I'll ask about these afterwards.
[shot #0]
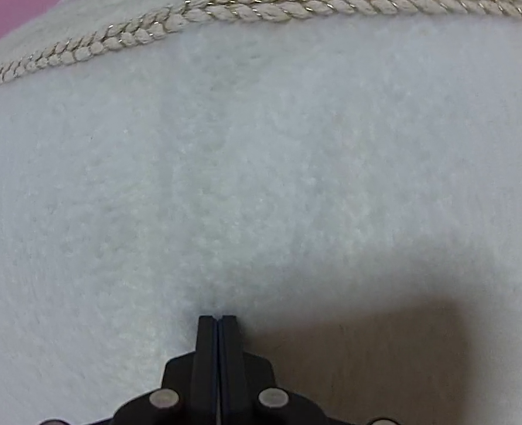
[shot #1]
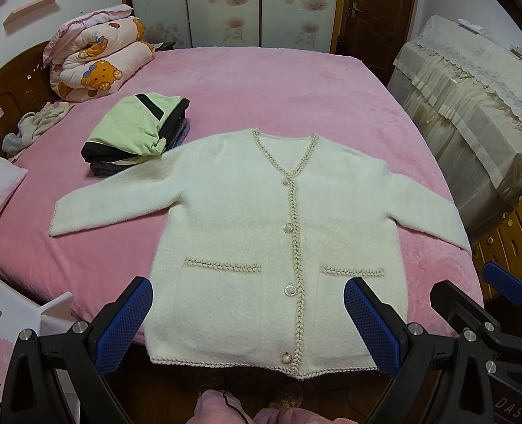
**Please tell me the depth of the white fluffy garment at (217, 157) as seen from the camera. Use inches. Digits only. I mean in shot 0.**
5.3

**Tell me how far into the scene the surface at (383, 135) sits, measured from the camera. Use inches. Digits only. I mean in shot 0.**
4.7

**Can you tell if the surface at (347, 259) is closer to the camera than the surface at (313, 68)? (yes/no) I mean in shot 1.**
yes

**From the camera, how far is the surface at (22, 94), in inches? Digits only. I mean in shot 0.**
6.7

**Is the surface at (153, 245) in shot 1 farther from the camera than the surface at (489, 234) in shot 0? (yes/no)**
yes

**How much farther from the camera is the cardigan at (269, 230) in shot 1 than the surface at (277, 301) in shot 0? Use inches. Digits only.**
14.0

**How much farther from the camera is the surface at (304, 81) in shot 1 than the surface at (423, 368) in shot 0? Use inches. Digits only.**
33.5

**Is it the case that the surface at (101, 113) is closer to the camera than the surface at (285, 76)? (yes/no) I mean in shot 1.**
yes

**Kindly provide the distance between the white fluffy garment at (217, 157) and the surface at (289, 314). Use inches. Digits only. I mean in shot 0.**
2.5

